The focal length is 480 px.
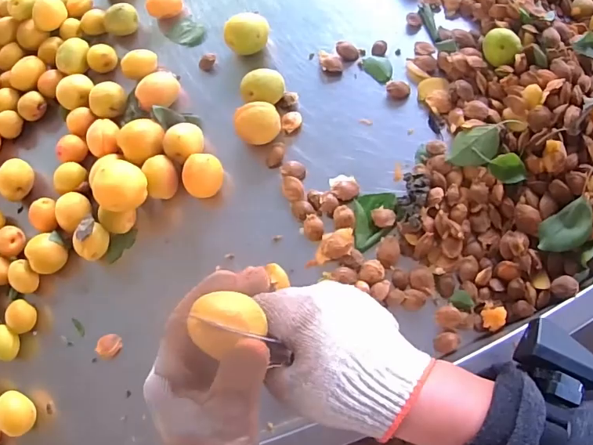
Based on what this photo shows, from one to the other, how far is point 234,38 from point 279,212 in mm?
193

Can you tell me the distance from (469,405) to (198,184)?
0.310 metres

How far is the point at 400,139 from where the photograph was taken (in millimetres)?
469

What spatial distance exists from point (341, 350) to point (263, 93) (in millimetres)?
291

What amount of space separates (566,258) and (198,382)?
0.324 m

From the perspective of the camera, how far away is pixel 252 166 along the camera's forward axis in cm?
47.6

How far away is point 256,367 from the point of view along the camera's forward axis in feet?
0.803

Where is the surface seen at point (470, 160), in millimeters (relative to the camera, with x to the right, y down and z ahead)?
(166, -59, 434)

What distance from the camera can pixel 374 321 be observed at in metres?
0.282

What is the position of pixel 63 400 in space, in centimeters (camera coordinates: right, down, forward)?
(-25.9, 20.4, 47.4)

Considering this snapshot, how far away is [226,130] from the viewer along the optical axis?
0.498 m

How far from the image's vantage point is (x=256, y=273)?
0.964 feet

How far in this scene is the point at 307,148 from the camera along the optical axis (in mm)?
475

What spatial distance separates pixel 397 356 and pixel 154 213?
1.034 ft

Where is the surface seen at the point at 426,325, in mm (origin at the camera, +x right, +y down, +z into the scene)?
(117, 90, 413)

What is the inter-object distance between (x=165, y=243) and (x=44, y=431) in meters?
0.277

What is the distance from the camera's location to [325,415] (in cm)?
25.4

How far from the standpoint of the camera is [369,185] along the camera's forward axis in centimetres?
45.7
